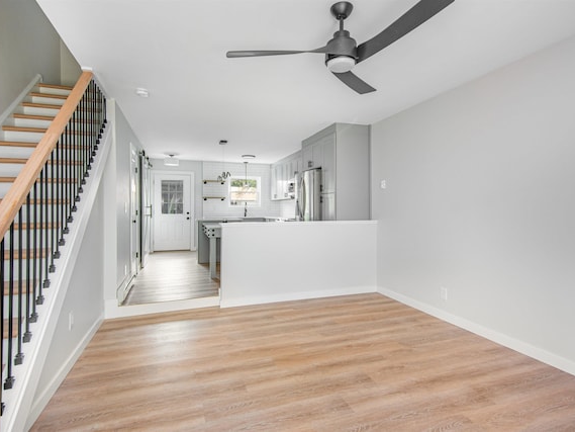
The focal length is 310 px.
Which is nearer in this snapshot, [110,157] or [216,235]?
[110,157]

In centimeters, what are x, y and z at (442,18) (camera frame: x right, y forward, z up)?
(102, 205, 130)

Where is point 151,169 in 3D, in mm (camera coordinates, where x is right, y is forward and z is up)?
(-3233, 7518, 1102)

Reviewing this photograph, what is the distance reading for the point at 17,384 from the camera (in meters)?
1.56

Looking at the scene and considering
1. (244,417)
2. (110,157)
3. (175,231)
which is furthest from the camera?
(175,231)

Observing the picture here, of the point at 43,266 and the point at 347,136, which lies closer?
the point at 43,266

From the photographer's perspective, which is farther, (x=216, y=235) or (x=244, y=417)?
(x=216, y=235)

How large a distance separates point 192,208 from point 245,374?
6.29 metres

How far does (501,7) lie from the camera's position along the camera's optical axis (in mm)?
1928

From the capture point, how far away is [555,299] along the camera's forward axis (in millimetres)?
2357

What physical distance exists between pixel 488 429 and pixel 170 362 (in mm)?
2139

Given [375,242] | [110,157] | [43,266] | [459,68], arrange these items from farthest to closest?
[375,242] → [110,157] → [459,68] → [43,266]

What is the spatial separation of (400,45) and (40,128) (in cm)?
351

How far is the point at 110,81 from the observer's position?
3073 mm

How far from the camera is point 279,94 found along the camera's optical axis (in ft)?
11.2

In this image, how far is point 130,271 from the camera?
450 cm

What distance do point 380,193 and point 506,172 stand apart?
1804 mm

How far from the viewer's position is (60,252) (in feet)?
7.09

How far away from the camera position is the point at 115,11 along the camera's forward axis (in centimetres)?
202

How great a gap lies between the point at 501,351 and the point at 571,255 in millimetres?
960

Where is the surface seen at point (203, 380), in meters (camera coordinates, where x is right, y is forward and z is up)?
(-0.58, 2.18, -1.14)

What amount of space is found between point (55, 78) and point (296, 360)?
4833mm

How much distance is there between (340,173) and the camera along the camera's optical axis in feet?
14.8
